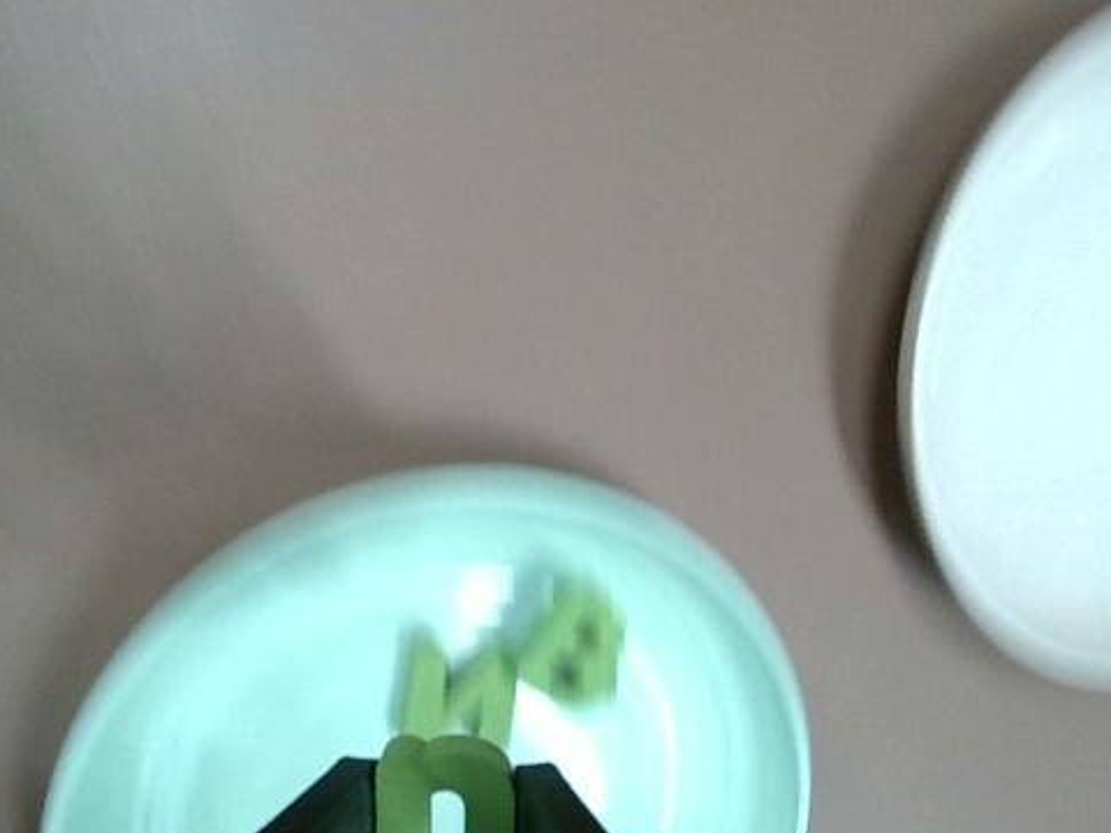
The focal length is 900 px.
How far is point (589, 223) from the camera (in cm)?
23.6
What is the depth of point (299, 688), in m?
0.233
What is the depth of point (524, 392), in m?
0.240
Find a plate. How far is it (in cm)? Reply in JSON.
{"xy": [1070, 338], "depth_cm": 28.0}
